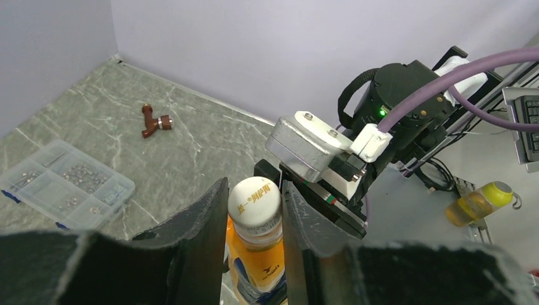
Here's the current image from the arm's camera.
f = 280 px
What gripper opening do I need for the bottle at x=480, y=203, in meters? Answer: Around 0.073 meters across.
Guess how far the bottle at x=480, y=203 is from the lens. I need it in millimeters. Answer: 764 millimeters, roughly.
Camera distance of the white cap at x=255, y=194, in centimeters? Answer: 13.9 centimeters.
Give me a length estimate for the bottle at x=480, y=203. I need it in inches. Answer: About 7.3 inches.
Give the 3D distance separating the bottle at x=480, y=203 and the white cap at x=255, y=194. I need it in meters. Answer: 0.876 meters
